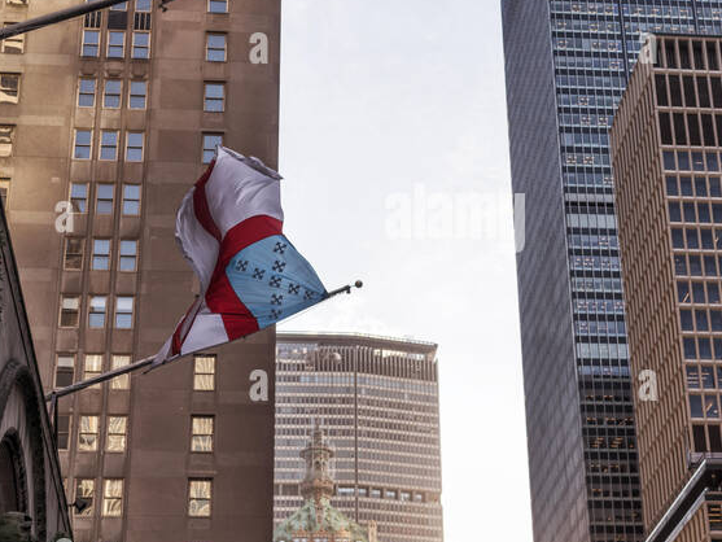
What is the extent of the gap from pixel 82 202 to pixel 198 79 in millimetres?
8765

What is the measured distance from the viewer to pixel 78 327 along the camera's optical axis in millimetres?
74786

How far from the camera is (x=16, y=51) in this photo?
80639 millimetres

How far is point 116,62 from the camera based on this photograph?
265 feet

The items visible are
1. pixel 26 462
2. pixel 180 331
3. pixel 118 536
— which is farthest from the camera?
pixel 118 536

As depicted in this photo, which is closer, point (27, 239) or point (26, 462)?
point (26, 462)

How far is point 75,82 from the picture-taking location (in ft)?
262

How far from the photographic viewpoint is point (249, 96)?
257 ft

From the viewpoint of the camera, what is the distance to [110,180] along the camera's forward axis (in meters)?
77.4

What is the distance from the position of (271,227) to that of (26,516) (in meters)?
7.93

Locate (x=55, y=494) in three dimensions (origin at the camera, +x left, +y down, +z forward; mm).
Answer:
(7497, 5498, 37912)

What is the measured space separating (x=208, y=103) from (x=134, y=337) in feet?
42.7

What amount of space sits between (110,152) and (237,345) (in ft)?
44.4

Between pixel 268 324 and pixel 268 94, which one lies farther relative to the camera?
pixel 268 94

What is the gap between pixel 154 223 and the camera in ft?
249

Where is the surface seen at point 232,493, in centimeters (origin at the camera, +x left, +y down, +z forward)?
(587, 1022, 7038)

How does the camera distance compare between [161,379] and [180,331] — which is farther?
[161,379]

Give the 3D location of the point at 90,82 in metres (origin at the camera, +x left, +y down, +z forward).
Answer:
(14.03, -9.79, 80.14)

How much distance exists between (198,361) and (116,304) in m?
5.14

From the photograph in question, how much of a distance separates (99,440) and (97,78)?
19666 millimetres

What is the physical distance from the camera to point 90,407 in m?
73.2

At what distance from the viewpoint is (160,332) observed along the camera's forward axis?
73846mm

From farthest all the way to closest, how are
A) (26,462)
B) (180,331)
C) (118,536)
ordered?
(118,536)
(26,462)
(180,331)
